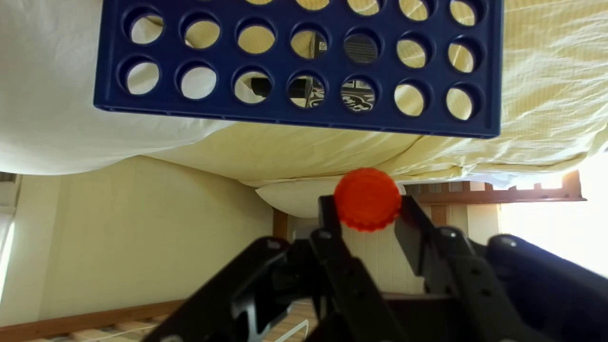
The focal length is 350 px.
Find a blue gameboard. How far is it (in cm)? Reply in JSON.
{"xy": [334, 66], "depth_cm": 23.6}
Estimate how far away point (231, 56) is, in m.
0.23
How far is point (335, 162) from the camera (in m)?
1.33
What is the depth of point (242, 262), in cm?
10.8
